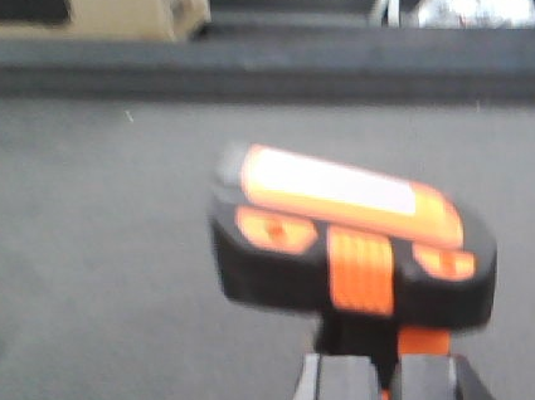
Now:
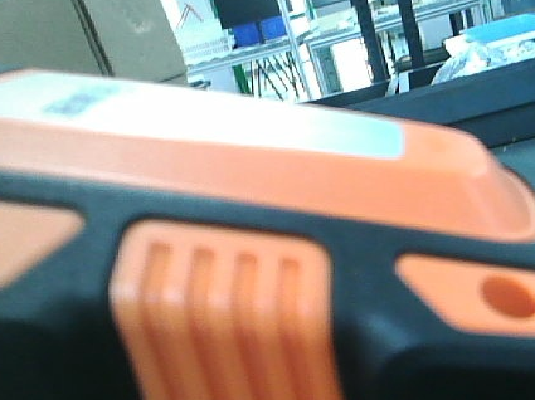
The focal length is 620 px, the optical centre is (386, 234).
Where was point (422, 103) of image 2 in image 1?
[420, 54]
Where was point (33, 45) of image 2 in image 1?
out of view
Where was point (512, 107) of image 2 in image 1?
[493, 72]
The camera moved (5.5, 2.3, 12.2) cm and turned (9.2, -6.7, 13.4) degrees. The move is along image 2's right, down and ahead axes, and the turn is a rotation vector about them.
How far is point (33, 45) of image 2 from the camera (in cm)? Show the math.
Same point in image 1: out of view, so can't triangulate
Estimated depth ≈ 71.8 cm
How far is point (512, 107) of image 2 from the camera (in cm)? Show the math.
Same point in image 1: (493, 72)
Lens distortion: small
With the camera's turn undone = (493, 72) rotated by (-9.2, 6.7, -13.4) degrees = (535, 143)
Shift in y = 143 - 107 = 36 px
Pixels from centre = 143 - 234 = -91 px
Depth = (focal length * move down - pixels from centre * move ahead) / shift = (620 * 2.3 - (-91) * 12.2) / 36 = (1426 - (-1110.2)) / 36 = 2536.2 / 36 = 70.4 cm
